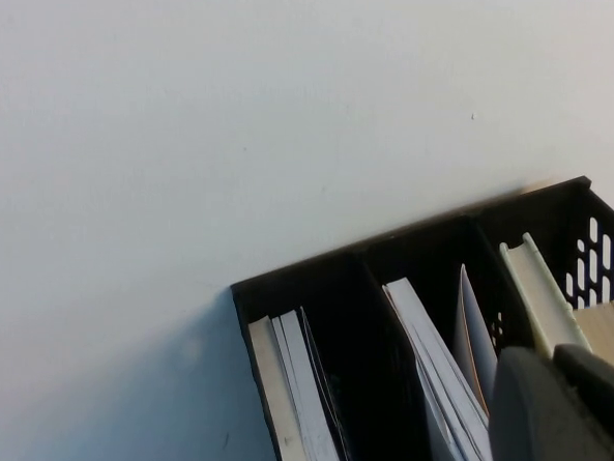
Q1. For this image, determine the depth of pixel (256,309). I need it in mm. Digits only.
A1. 380

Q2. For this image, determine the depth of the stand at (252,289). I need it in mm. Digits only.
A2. 370

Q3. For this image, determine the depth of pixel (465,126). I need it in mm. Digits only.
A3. 365

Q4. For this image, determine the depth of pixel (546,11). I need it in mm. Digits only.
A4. 334

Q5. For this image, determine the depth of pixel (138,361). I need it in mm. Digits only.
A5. 382

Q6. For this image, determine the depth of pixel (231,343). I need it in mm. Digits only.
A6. 409

